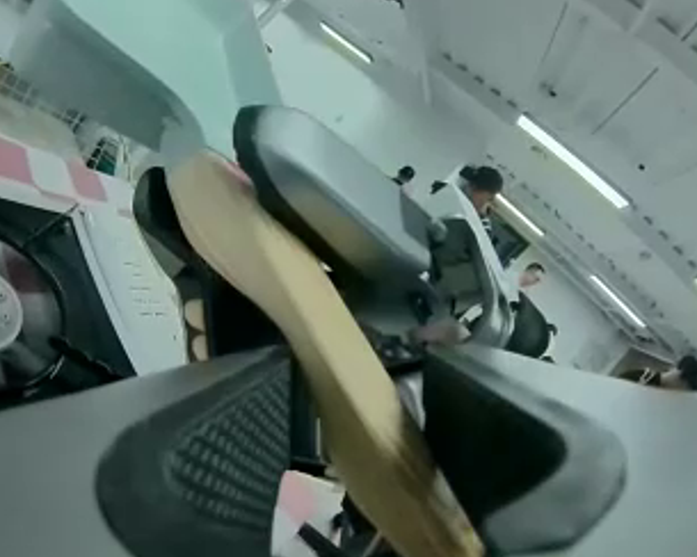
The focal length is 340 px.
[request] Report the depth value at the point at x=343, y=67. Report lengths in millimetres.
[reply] The camera is 4245 millimetres from the point at x=343, y=67.
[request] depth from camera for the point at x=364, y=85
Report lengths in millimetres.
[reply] Depth: 4249 millimetres.
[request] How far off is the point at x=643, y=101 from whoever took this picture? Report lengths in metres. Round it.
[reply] Roughly 1.75 metres.
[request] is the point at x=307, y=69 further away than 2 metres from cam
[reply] yes
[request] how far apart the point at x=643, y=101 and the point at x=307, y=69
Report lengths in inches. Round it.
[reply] That's roughly 165 inches.
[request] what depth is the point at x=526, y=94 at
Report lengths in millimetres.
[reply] Roughly 2843 millimetres from the viewpoint.
